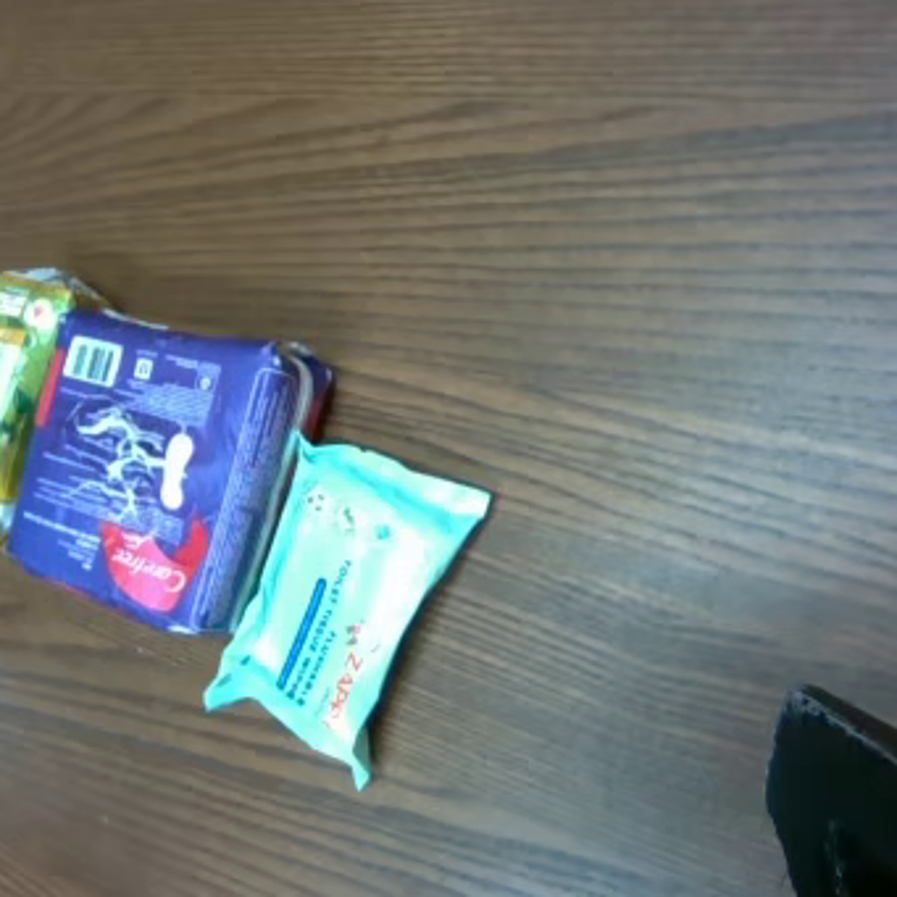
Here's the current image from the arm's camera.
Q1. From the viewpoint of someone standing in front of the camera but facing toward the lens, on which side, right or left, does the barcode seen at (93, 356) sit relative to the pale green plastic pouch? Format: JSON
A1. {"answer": "right"}

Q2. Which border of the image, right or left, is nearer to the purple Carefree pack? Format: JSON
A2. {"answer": "left"}

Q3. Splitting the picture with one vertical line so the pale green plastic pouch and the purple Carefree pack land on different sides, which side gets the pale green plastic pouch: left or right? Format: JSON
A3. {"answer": "right"}

